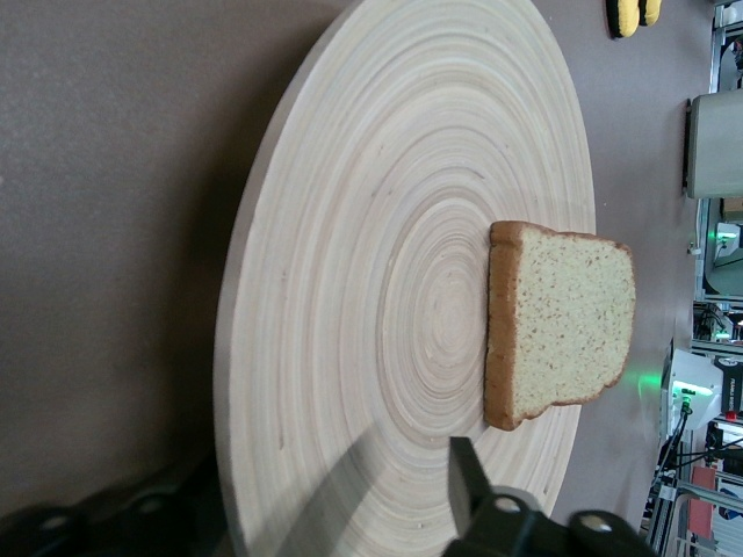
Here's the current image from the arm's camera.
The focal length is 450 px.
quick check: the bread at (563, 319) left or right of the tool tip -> right
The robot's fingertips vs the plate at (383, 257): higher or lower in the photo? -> lower
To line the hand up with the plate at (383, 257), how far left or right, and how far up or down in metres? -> 0.014 metres to the right, 0.071 metres up
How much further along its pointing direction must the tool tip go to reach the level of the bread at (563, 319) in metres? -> roughly 0.108 metres
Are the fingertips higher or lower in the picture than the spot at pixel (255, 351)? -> lower
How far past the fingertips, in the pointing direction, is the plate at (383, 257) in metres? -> roughly 0.017 metres
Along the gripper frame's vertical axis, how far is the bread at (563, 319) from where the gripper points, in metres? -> 0.031 metres up
